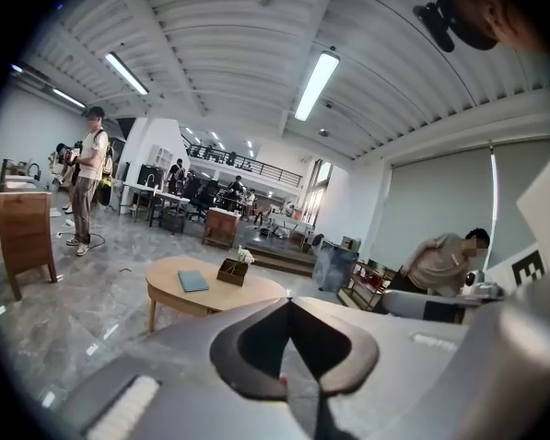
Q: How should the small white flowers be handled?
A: Hold them gently so that the petals aren't crushed.
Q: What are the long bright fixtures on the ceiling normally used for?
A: Lighting the room
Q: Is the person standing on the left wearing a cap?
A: Yes, a dark cap.
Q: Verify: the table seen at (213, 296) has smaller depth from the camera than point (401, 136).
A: Yes.
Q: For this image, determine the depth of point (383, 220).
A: 1.93m.
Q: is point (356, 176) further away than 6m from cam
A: No.
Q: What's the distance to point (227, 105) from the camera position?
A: 2.29m.
